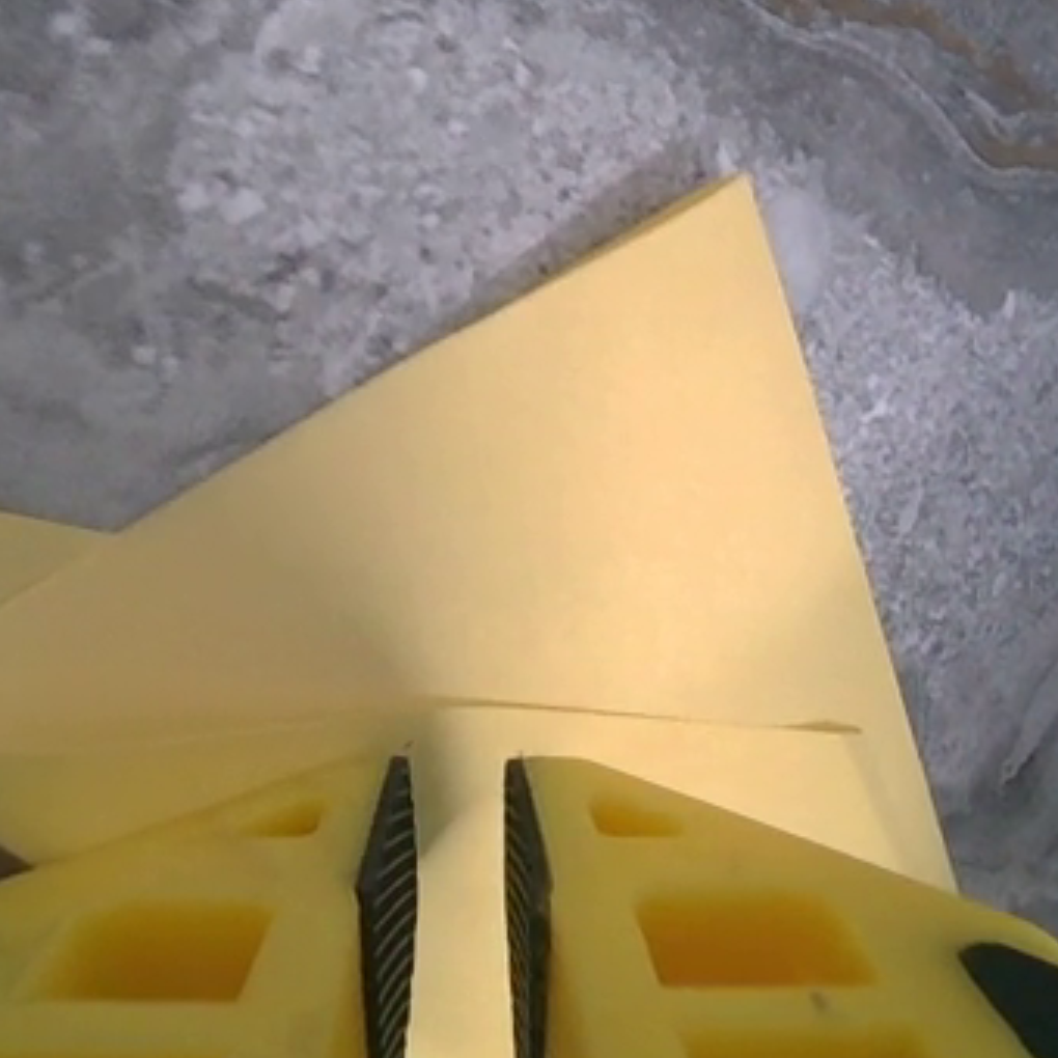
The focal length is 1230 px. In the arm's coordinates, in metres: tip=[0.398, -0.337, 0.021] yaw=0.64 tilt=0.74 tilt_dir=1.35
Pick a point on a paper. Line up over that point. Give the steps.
Paper: pixel (561, 536)
Spot straight below the gripper: (414, 805)
Offset right in the picture ≈ 0.014 m
Offset up in the picture ≈ 0.021 m
Picture right, in the arm's axes = (cos(yaw), sin(yaw)) = (cos(0.64), sin(0.64)) = (0.802, 0.597)
Picture up, in the arm's axes = (-sin(yaw), cos(yaw)) = (-0.597, 0.802)
Move = offset right · picture right + offset up · picture up = 0.014 · (0.802, 0.597) + 0.021 · (-0.597, 0.802) = (-0.001, 0.025) m
Target = tip + move = (0.398, -0.337) + (-0.001, 0.025) = (0.397, -0.312) m
Length of the move = √((-0.001)² + 0.025²) = 0.025 m
Already lined up (within 0.02 m)? 0.025 ≥ 0.02, so no
